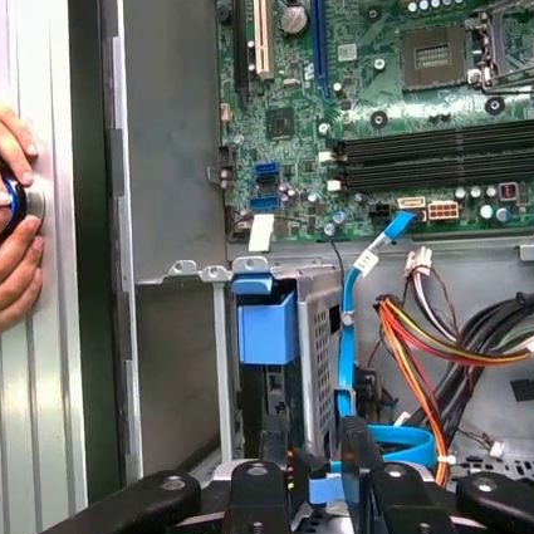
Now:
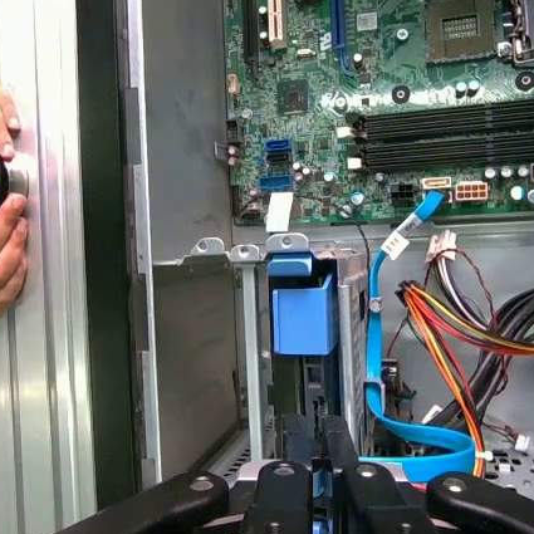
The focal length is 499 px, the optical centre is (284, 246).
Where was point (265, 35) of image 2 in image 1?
[253, 67]
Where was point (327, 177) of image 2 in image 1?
[311, 198]
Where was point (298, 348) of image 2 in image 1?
[260, 358]
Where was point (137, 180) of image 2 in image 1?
[121, 210]
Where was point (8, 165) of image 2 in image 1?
[26, 189]
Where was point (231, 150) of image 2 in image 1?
[224, 173]
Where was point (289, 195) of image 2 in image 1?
[270, 217]
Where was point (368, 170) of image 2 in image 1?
[349, 191]
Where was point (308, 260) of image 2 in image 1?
[268, 280]
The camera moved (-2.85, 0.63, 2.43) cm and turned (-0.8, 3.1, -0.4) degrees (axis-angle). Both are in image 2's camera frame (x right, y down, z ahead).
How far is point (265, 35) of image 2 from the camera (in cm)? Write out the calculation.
Match in image 1: (253, 67)
Lens distortion: small
Without the rotation = (253, 67) rotated by (0.8, -3.1, 0.4) degrees = (227, 58)
Disparity in x = 227 - 265 = -38 px
Pixels from centre = 227 - 284 = -57 px
Depth = (focal length · move right - pixels from centre · move ahead) / disparity = (499 · (-2.85) - (-57) · 2.43) / (-38) = (-1422.15 - (-138.51)) / (-38) = -1283.64 / (-38) = 33.8 cm
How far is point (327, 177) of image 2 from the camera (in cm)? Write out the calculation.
Match in image 1: (311, 198)
Lens distortion: small
Without the rotation = (311, 198) rotated by (0.8, -3.1, 0.4) degrees = (284, 191)
Disparity in x = 284 - 327 = -43 px
Pixels from centre = 284 - 284 = 0 px
Depth = (focal length · move right - pixels from centre · move ahead) / disparity = (499 · (-2.85) - 0 · 2.43) / (-43) = (-1422.15 - 0) / (-43) = -1422.15 / (-43) = 33.1 cm
